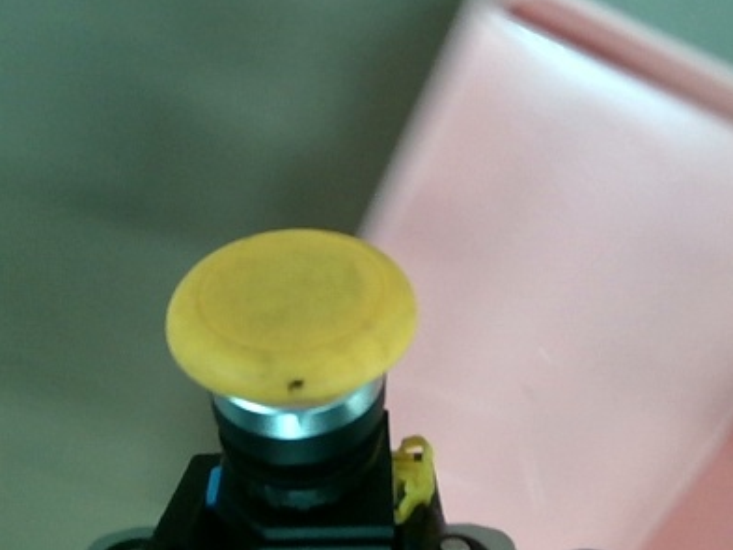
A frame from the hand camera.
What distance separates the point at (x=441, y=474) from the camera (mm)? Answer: About 419 mm.
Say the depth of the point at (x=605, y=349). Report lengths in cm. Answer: It's about 38.1 cm away.
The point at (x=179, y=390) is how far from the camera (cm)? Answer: Its depth is about 40.6 cm.
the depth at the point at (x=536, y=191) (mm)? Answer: I'd estimate 350 mm.
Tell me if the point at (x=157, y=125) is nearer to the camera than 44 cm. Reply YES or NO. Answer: YES
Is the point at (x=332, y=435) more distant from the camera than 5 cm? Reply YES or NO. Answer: YES
